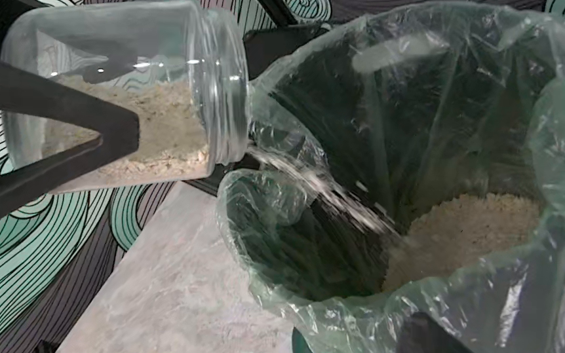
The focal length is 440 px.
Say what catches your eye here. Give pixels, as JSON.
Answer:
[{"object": "clear glass jar", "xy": [143, 52]}]

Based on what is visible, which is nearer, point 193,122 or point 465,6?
point 193,122

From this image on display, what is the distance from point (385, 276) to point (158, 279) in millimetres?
343

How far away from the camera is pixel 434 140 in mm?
368

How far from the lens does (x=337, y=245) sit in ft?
1.339

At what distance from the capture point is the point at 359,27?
33.3 cm

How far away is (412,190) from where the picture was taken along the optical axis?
43.5 centimetres

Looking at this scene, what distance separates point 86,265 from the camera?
78.0 cm

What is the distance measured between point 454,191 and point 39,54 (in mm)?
372

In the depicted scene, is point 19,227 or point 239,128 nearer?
point 239,128

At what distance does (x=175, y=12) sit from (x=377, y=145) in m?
0.244

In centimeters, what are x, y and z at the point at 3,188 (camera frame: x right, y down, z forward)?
(-10.5, 0.6, 15.3)

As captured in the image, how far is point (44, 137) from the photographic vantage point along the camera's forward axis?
0.531 ft

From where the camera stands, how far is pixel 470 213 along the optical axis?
0.443m

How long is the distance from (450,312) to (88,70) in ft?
0.552

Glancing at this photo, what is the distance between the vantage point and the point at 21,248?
69.5 centimetres

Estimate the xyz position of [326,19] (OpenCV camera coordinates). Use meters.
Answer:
(0.078, -0.269, 0.823)

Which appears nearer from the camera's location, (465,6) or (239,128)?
(239,128)
